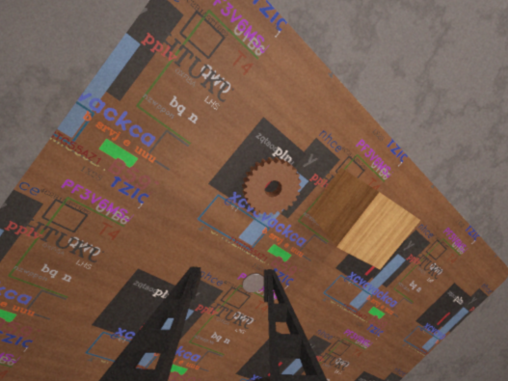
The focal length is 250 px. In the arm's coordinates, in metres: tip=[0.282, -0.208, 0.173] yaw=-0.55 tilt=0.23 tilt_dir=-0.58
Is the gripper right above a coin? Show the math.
Coin: at (253, 282)
Going straight down, the gripper lands at: (218, 196)
Offset right in the picture ≈ 0.030 m
Offset up in the picture ≈ -0.087 m
Picture right, in the arm's axes = (cos(yaw), sin(yaw)) = (cos(-0.55), sin(-0.55)) = (0.853, -0.523)
Picture up, in the arm's axes = (-sin(yaw), cos(yaw)) = (0.523, 0.853)
Move = offset right * picture right + offset up * picture up = 0.030 * (0.853, -0.523) + (-0.087) * (0.523, 0.853) = (-0.020, -0.090) m
Target = tip + move = (0.282, -0.208) + (-0.020, -0.090) = (0.262, -0.298) m
Length of the move = sqrt((-0.020)^2 + (-0.090)^2) = 0.092 m
Lined up (within 0.02 m)? 0.092 >= 0.02, so no
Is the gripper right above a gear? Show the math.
Gear: at (274, 197)
Going straight down, the gripper lands at: (218, 196)
Offset right in the picture ≈ 0.043 m
Offset up in the picture ≈ 0.001 m
Picture right, in the arm's axes = (cos(yaw), sin(yaw)) = (cos(-0.55), sin(-0.55)) = (0.853, -0.523)
Picture up, in the arm's axes = (-sin(yaw), cos(yaw)) = (0.523, 0.853)
Move = offset right * picture right + offset up * picture up = 0.043 * (0.853, -0.523) + 0.001 * (0.523, 0.853) = (0.037, -0.022) m
Target = tip + move = (0.282, -0.208) + (0.037, -0.022) = (0.319, -0.230) m
Length of the move = sqrt(0.037^2 + (-0.022)^2) = 0.043 m
Lined up (within 0.02 m)? 0.043 >= 0.02, so no
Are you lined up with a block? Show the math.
Block: at (361, 219)
Going straight down, the gripper lands at: (218, 196)
Offset right in the picture ≈ 0.095 m
Offset up in the picture ≈ 0.001 m
Picture right, in the arm's axes = (cos(yaw), sin(yaw)) = (cos(-0.55), sin(-0.55)) = (0.853, -0.523)
Picture up, in the arm's axes = (-sin(yaw), cos(yaw)) = (0.523, 0.853)
Move = offset right * picture right + offset up * picture up = 0.095 * (0.853, -0.523) + 0.001 * (0.523, 0.853) = (0.082, -0.049) m
Target = tip + move = (0.282, -0.208) + (0.082, -0.049) = (0.364, -0.257) m
Length of the move = sqrt(0.082^2 + (-0.049)^2) = 0.096 m
Lined up (within 0.02 m)? 0.096 >= 0.02, so no
